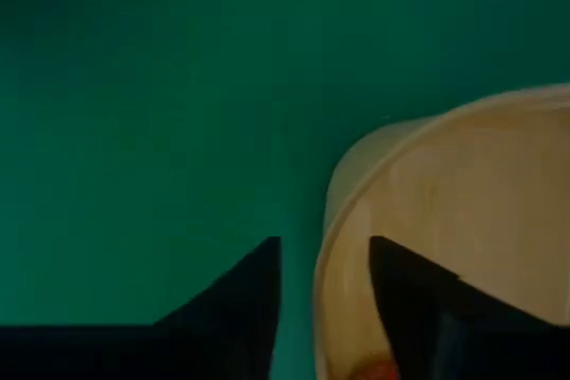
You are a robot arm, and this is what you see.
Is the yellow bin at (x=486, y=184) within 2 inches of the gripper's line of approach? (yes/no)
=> No
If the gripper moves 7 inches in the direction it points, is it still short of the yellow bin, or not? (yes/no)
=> No
